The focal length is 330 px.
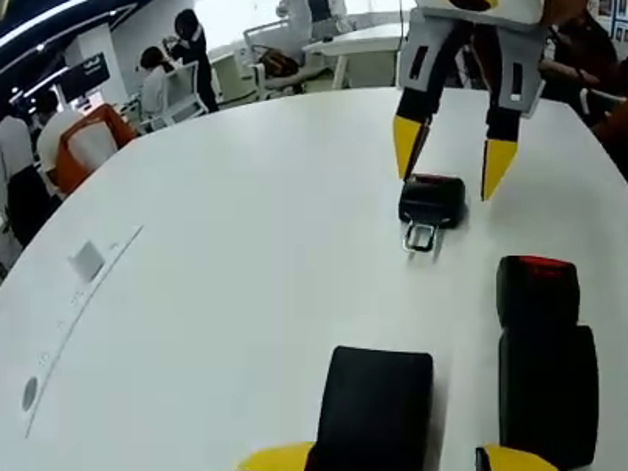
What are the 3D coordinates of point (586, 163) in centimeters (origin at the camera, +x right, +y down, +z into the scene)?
(31.4, -10.4, 28.8)

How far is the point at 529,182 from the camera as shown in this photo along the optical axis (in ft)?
0.898

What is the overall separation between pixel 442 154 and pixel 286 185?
0.573ft

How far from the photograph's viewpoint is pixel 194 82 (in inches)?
90.05

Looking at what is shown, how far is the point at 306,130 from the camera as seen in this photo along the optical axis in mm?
481

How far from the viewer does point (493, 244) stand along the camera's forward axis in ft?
0.716

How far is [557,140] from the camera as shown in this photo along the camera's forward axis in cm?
34.0

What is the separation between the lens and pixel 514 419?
0.330 feet

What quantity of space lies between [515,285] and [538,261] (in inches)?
0.95

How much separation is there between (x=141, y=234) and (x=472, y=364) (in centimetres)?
37.1

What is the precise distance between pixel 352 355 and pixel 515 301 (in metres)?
0.093

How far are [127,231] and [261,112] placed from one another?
1.223ft

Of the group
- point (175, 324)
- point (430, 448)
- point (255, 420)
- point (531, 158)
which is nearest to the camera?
point (430, 448)

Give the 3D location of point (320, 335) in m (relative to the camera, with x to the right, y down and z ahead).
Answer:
(0.003, 0.060, 0.194)

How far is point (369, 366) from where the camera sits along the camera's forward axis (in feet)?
0.445

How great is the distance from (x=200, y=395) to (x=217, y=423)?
0.024m

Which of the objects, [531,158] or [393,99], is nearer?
[531,158]

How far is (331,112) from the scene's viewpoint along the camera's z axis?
21.03 inches

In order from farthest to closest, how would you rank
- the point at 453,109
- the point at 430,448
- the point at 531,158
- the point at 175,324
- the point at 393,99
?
1. the point at 393,99
2. the point at 453,109
3. the point at 531,158
4. the point at 175,324
5. the point at 430,448

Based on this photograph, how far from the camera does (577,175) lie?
0.271m

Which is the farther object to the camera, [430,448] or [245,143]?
[245,143]

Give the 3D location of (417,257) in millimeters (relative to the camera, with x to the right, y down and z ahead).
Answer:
(73, 15, 225)
